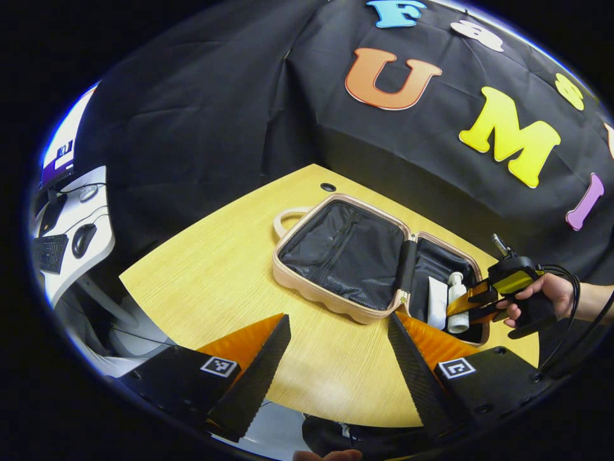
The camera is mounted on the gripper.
the point at (x=331, y=343) distance from viewpoint	26.5 centimetres
the point at (x=310, y=112) ↔ the point at (x=389, y=209) distance	46.6 centimetres
the point at (x=382, y=294) camera distance	29.3 centimetres
camera range gap the point at (x=310, y=112) over the point at (x=501, y=273)	39.2 centimetres
more remote of the point at (x=500, y=274) and the point at (x=382, y=204)	The point at (x=382, y=204)
d(the point at (x=382, y=204), the point at (x=500, y=274))	43.8 centimetres
